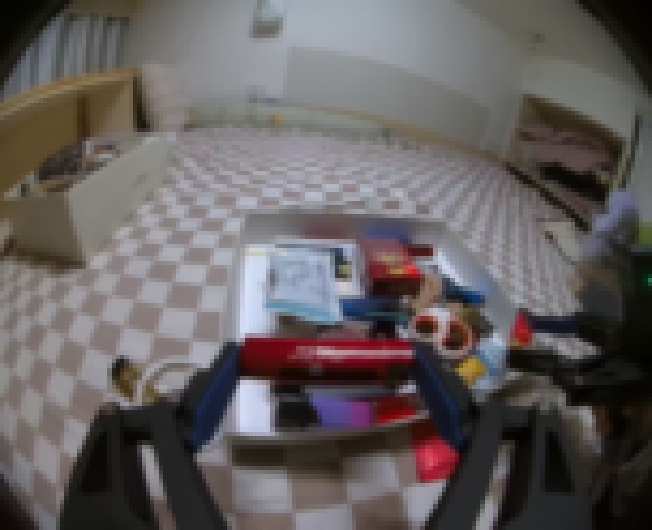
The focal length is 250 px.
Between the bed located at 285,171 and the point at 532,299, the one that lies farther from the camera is the bed located at 285,171.
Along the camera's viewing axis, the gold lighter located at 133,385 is 0.145 meters out.
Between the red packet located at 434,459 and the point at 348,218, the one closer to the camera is the red packet located at 434,459.
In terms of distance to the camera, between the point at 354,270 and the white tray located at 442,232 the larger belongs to the white tray located at 442,232.
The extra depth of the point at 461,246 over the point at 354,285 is 0.070 meters.
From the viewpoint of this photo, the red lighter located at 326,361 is 0.100 meters away.
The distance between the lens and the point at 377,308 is 0.246 meters.
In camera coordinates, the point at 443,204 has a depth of 0.549 meters.
